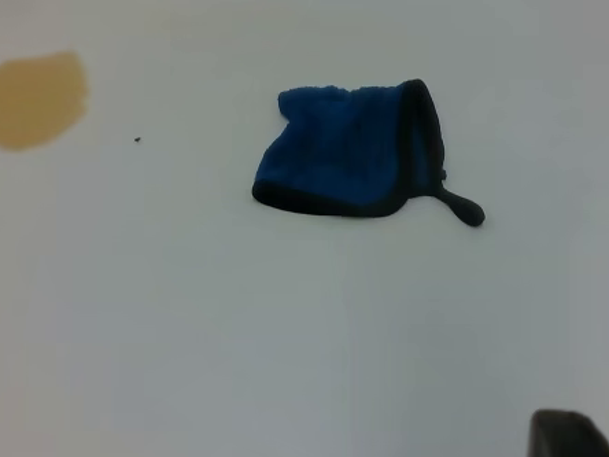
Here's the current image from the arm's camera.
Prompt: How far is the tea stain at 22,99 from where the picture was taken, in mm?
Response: 617 millimeters.

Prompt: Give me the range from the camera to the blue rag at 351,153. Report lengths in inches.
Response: 22.8 inches.

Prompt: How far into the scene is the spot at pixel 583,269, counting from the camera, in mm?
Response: 532 millimeters.

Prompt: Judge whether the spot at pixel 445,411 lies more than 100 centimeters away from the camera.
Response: No.

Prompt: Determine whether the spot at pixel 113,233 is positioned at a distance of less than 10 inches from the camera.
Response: No.

